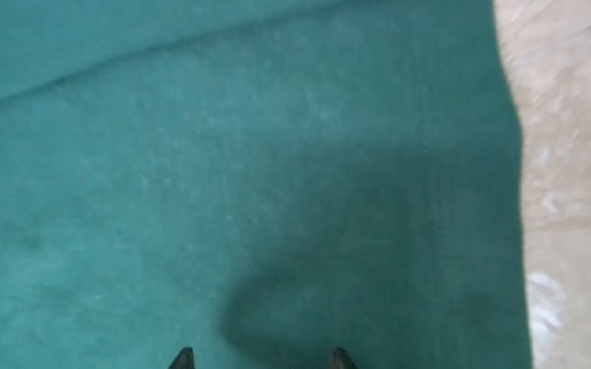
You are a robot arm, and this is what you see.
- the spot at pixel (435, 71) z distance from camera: 100 mm
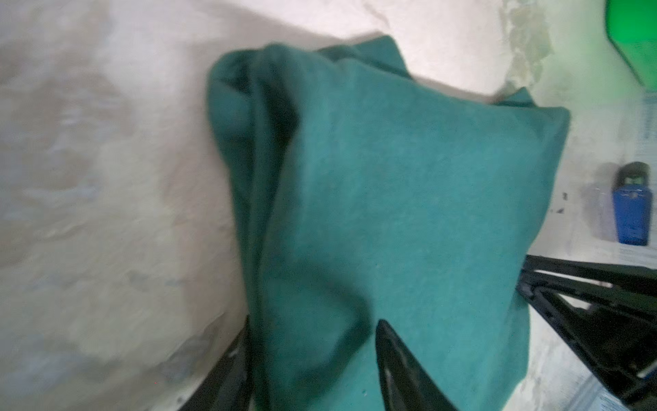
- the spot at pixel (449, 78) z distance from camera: 142 mm
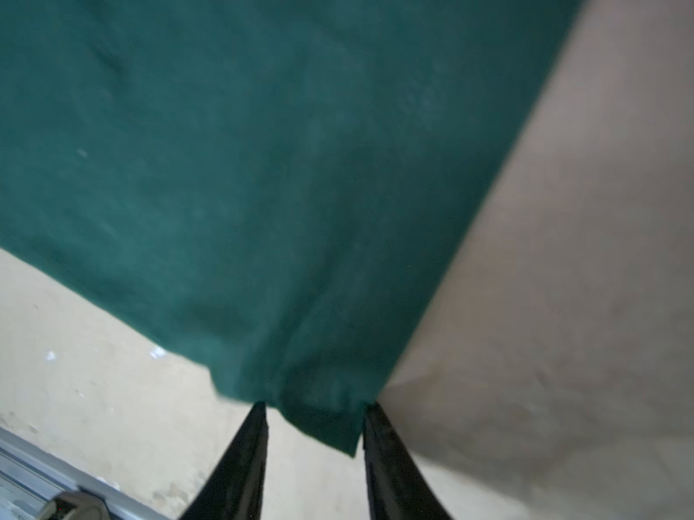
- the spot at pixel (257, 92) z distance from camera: 71 mm
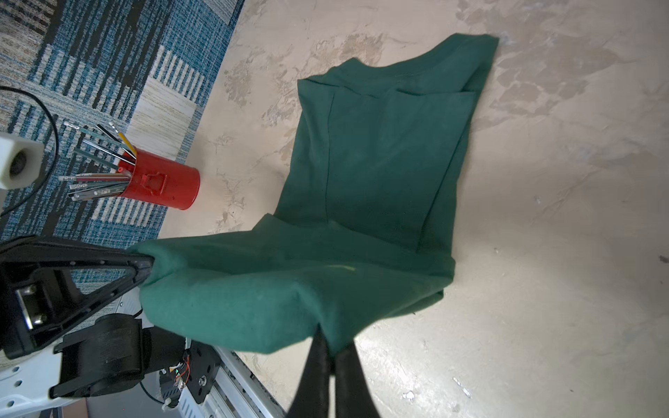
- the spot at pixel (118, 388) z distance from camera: 307 mm
